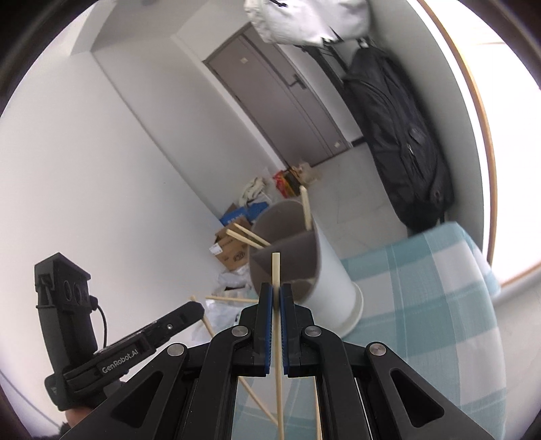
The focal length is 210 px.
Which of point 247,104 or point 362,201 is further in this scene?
point 247,104

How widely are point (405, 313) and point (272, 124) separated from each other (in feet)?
8.422

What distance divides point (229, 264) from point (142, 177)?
0.791m

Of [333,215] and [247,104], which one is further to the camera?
[247,104]

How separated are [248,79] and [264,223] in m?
2.519

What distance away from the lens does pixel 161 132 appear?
126.7 cm

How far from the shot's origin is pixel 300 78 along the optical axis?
6.051ft

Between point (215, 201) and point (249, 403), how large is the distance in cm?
147.7

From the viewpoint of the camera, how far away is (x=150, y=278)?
93.7cm

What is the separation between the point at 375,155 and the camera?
1.298 ft

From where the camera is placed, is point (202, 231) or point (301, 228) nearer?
point (301, 228)

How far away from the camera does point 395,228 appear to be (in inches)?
35.61

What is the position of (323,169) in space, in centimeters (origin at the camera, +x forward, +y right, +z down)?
(220.6, 51.4, -72.8)

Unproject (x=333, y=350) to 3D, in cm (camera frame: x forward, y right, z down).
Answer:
(6.6, 2.1, 4.2)

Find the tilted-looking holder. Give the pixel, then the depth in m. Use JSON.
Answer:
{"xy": [304, 257], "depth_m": 0.256}

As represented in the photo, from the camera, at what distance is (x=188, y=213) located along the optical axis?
1.272 meters

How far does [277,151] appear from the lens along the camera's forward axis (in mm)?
2532

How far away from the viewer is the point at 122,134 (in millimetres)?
961
